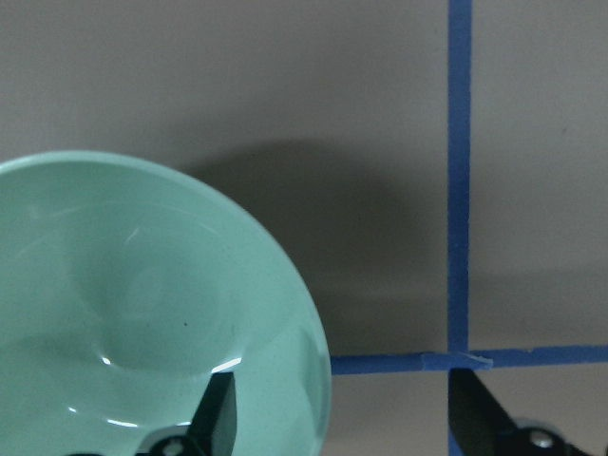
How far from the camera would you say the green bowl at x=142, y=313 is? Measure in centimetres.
20 cm
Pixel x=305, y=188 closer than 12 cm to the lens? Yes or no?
no
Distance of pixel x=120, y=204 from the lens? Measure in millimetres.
181 mm
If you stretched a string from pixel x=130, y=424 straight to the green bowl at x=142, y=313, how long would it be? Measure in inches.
2 in
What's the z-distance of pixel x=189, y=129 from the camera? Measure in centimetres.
19 cm
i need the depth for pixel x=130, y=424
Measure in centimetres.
20 cm
